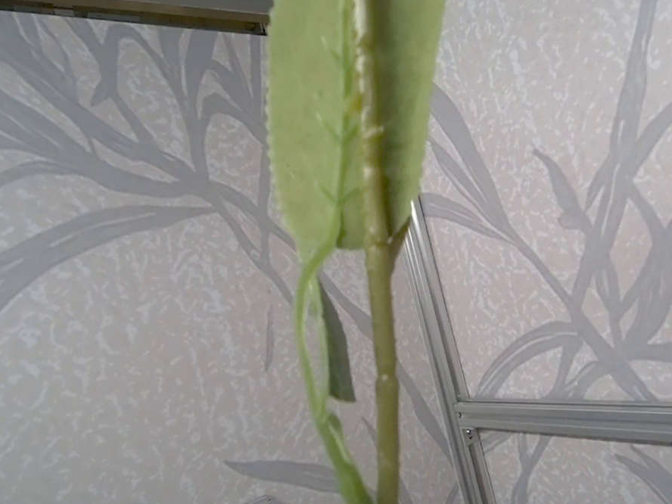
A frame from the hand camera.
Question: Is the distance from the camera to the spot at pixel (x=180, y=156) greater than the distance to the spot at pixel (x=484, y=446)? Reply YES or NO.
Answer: NO

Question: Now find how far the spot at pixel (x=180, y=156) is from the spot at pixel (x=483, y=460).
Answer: about 57.0 centimetres

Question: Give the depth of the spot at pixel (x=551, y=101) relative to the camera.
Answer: about 56.7 centimetres

